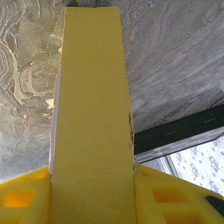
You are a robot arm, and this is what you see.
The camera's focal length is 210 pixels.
Input: Report the depth value at the box at column 93, row 103. Use inches. Roughly is fine. Leave out the unit.
Output: 3
